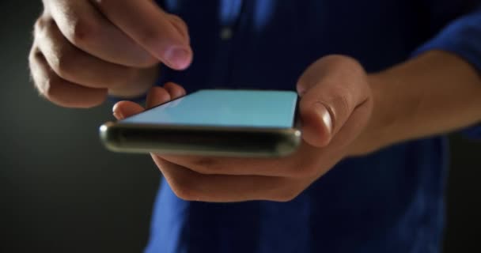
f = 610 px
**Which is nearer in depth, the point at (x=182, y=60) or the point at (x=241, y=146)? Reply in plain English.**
Between the point at (x=182, y=60) and the point at (x=241, y=146), the lens is nearest to the point at (x=241, y=146).

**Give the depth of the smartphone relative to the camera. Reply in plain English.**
Relative to the camera, the smartphone sits at a depth of 224 millimeters.

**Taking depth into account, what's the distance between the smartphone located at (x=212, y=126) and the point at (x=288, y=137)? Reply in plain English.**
The distance separating the smartphone located at (x=212, y=126) and the point at (x=288, y=137) is roughly 29 millimeters.

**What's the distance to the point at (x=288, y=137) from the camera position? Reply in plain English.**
In this image, the depth of the point at (x=288, y=137) is roughly 217 millimeters.

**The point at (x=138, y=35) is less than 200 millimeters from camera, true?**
No

